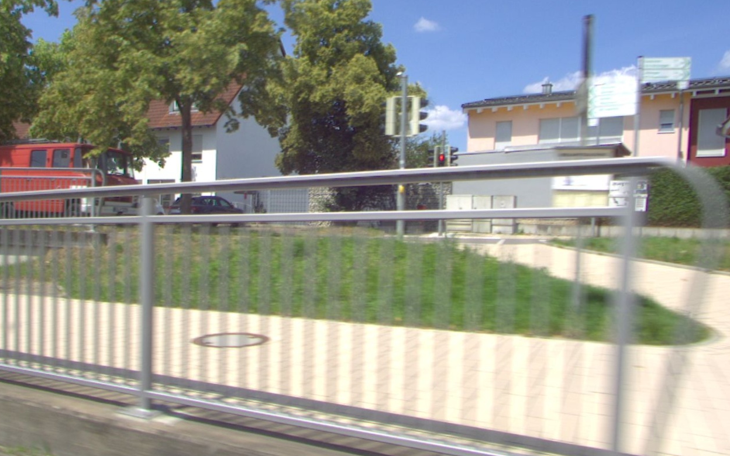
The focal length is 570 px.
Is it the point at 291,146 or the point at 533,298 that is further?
the point at 291,146

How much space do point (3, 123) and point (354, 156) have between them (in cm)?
1216

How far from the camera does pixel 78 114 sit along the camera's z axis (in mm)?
13551

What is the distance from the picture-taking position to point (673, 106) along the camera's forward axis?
92.6ft

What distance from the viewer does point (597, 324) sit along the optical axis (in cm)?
593

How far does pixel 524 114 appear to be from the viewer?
31.4 metres

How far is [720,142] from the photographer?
91.3 ft

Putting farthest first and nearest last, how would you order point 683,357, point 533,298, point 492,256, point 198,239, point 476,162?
point 476,162 → point 198,239 → point 492,256 → point 533,298 → point 683,357

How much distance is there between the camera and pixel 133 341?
538cm

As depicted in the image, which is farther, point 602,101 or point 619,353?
point 602,101

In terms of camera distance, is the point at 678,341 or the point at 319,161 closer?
the point at 678,341

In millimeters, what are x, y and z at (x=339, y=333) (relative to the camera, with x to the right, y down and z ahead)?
(-277, 1048, 5900)

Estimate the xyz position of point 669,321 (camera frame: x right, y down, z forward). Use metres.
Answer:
(2.95, 0.88, 5.99)

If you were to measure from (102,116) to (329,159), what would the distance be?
10.3 meters

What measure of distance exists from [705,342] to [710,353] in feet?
1.24

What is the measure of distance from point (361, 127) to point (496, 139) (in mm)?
12676

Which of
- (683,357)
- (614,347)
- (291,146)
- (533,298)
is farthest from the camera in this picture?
(291,146)

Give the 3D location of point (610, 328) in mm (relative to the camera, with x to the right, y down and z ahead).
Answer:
(2300, 925, 5730)

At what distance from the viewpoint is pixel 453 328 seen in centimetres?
617

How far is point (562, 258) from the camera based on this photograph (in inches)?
423

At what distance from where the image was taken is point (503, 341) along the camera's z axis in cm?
570

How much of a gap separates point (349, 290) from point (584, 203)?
120 inches

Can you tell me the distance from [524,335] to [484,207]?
17611 millimetres
